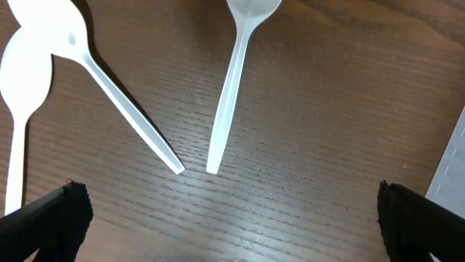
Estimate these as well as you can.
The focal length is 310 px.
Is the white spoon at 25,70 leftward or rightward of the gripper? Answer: left
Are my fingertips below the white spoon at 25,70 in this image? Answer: yes
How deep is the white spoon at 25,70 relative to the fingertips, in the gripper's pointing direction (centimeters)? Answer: 12.7
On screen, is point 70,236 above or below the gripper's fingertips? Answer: below
